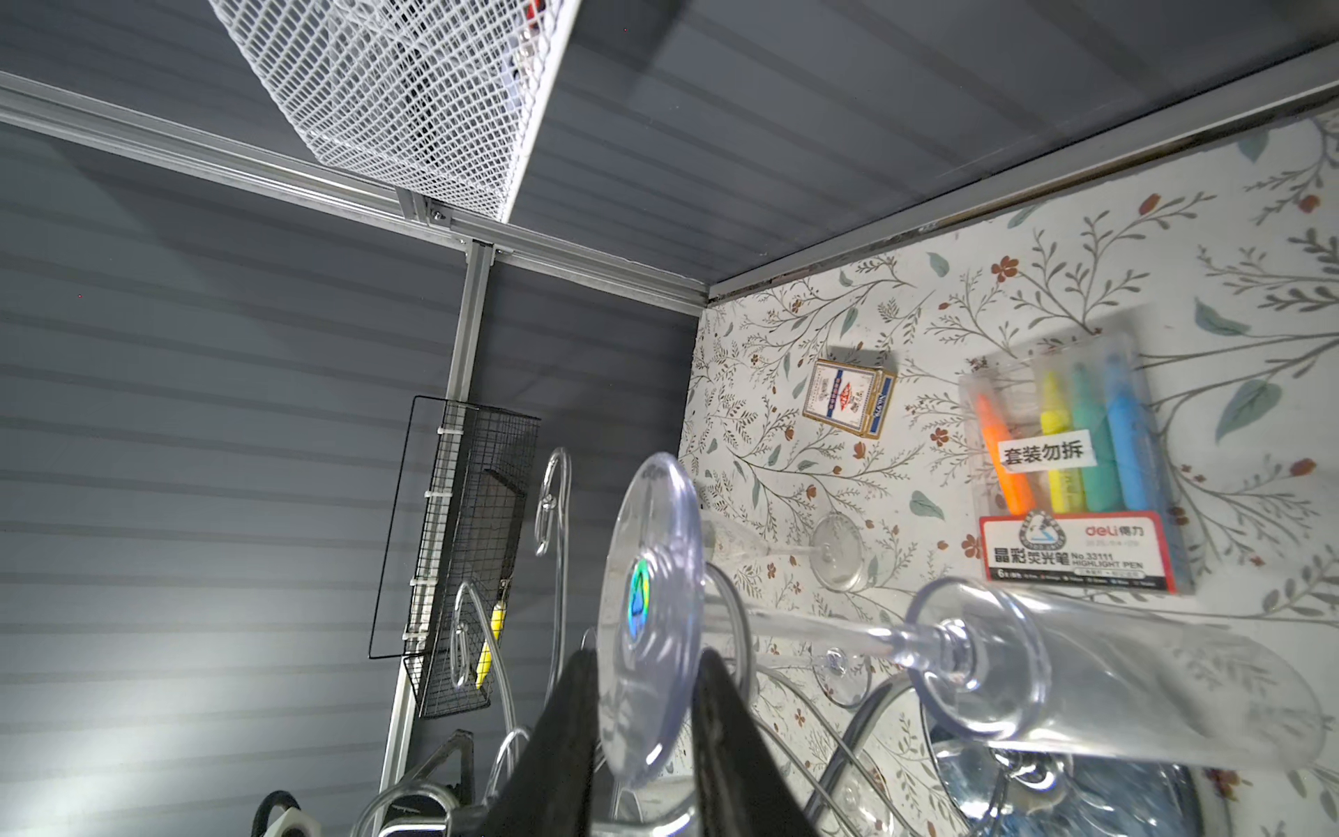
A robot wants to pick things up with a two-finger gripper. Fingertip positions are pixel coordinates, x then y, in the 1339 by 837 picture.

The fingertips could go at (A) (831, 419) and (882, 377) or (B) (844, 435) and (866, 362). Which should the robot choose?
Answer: B

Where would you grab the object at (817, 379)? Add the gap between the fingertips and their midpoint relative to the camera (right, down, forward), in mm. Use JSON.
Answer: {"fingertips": [[838, 438], [859, 356]], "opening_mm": 80, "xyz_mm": [204, -10, 467]}

